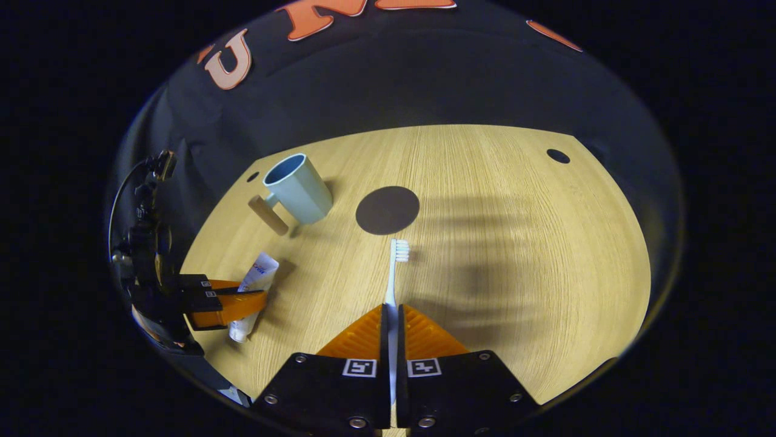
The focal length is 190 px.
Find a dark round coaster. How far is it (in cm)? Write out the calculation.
Location: (389, 207)
Opposite edges: (356, 210), (418, 210)
Apparent size = 418 - 356 = 62 px
Real size: about 8.9 cm
Depth = focal length * real size / apparent size = 190 * 8.9 / 62 = 27.3 cm
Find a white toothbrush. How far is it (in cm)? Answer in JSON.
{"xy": [400, 246], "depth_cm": 17.8}
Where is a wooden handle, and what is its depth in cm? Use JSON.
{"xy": [257, 204], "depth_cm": 20.3}
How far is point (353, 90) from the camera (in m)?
0.342
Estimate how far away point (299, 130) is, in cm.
48.5
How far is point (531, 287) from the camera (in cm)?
15.4
